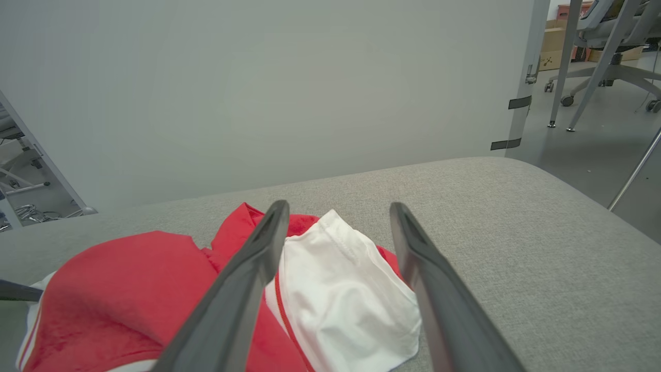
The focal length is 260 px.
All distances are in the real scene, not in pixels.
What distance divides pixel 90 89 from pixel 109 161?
0.188 meters

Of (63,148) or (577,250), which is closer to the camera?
(577,250)

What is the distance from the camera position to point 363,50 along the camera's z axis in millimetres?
487

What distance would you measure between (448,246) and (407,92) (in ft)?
1.251

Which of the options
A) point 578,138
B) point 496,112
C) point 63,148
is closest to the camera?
point 496,112

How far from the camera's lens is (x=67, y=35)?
19.17 inches

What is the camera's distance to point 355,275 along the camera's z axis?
0.612 ft

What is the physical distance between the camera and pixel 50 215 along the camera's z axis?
1.286 m

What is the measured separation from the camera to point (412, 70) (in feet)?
1.647

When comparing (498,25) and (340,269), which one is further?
(498,25)

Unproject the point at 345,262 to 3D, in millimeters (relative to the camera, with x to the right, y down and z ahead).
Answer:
(12, 59, 192)

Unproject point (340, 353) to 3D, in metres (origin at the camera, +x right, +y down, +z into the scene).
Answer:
(0.007, 0.109, 0.161)

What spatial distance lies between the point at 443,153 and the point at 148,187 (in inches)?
30.76

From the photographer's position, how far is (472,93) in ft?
1.707

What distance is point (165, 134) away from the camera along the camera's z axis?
601mm

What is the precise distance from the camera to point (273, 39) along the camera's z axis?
48.4 centimetres

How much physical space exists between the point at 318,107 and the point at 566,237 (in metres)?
0.461
